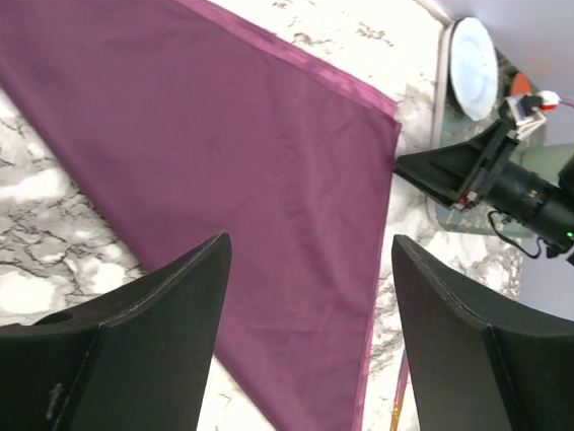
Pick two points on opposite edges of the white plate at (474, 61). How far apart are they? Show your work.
Real span ≈ 14.8 cm
Opposite edges: (474, 18), (474, 120)
Span in the image = 120 − 18 = 102 px
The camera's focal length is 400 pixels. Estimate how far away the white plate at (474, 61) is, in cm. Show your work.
Distance = focal length × real span ÷ span in the image = 400 × 14.8 ÷ 102 = 58.0 cm
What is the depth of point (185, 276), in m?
0.101
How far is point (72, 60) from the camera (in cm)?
24.5
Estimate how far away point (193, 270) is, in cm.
10.7
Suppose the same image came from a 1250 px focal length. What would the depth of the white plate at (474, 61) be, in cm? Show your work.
Distance = focal length × real span ÷ span in the image = 1250 × 14.8 ÷ 102 = 181.4 cm
